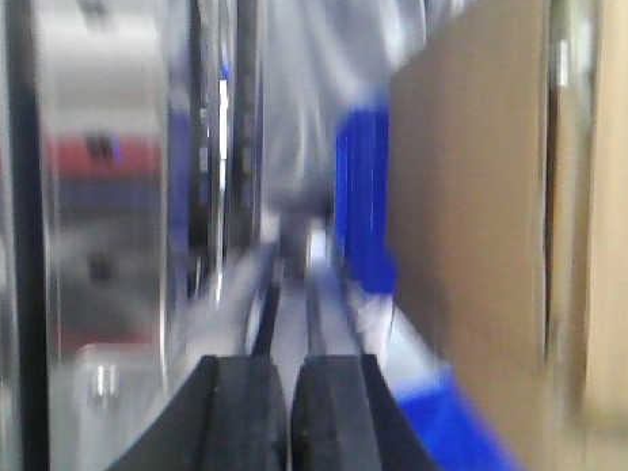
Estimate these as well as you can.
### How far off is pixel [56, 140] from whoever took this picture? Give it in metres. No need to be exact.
0.24 m, roughly.

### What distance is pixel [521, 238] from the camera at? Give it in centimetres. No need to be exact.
Maybe 25 cm.

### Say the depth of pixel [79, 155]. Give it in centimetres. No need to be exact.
It's roughly 25 cm from the lens.

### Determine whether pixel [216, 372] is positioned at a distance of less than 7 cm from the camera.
no

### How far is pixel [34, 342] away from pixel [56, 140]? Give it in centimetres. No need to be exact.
About 8 cm.

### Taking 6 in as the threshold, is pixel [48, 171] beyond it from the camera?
yes

